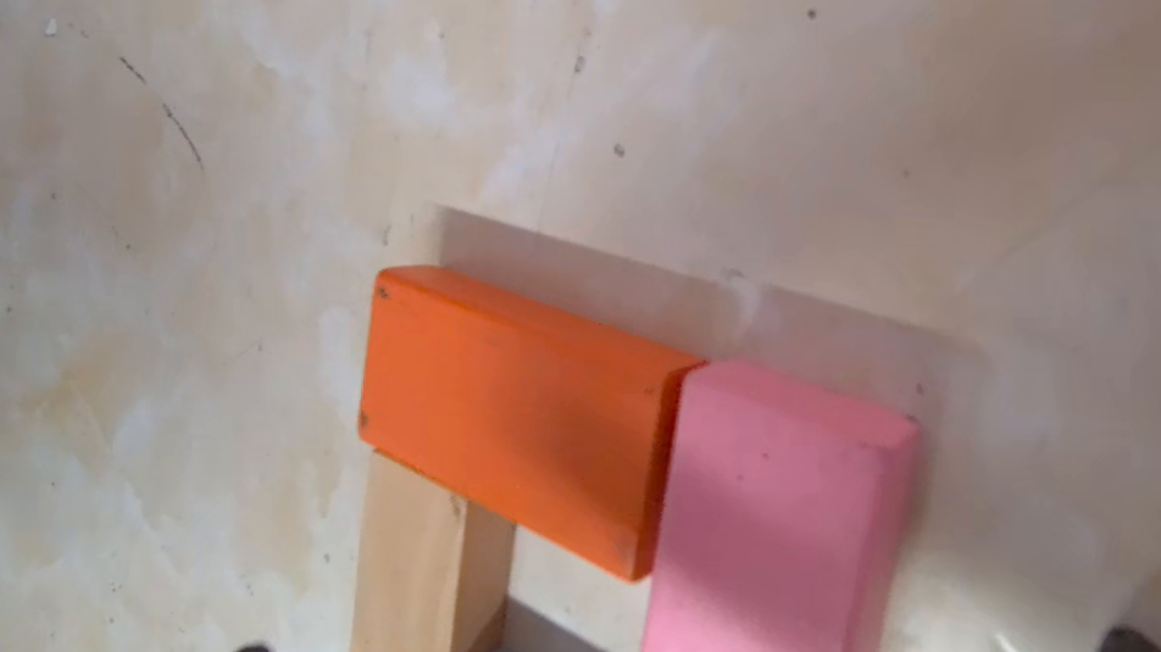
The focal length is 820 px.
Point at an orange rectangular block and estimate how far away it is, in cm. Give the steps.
Position in the image: (520, 397)
Opposite edges: (485, 507), (554, 308)
Span in pixels = √((554 − 485)² + (507 − 308)²) = 211 px
Physical span ≈ 3.1 cm
Distance = focal length × physical span / span in pixels = 820 × 3.1 / 211 = 12.0 cm
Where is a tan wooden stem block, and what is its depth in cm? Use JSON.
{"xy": [431, 596], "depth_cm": 14.0}
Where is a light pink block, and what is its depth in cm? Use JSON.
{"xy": [788, 458], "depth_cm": 10.2}
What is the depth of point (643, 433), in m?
0.11
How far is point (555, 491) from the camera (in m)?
0.12
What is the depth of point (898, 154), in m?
0.11
